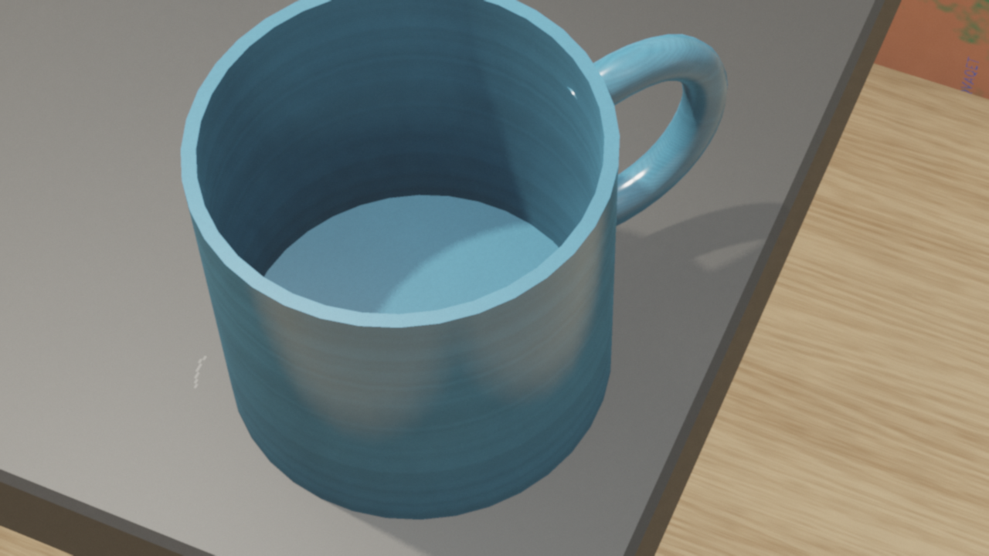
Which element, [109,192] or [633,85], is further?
[109,192]

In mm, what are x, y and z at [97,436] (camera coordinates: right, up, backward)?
(-88, -35, -488)

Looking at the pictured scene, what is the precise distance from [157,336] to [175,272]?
1.8 cm

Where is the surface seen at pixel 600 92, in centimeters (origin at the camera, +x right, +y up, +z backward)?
(2.1, 3.7, -44.0)

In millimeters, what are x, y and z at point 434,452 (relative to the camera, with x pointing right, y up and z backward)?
(-12, -36, -451)

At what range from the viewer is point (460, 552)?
470 millimetres

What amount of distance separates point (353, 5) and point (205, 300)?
3.44 inches

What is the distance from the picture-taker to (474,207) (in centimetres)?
51.6

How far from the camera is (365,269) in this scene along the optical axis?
50.7 cm

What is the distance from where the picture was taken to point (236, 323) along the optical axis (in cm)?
43.8

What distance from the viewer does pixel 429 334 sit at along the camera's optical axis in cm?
41.3

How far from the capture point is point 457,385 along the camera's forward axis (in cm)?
43.1

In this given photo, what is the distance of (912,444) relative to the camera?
131.7 centimetres

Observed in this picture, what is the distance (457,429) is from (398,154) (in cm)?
8.5

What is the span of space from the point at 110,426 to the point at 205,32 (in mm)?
115

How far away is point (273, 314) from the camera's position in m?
0.42

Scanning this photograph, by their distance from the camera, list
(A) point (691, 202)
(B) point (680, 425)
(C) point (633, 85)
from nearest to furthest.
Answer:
(C) point (633, 85) < (B) point (680, 425) < (A) point (691, 202)

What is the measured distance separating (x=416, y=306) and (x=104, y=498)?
3.23 inches

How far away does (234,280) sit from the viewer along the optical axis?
421mm

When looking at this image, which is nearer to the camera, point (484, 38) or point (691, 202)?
point (484, 38)

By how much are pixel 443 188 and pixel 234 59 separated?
83 mm

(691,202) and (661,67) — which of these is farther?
(691,202)

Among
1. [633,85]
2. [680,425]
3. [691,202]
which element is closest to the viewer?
[633,85]
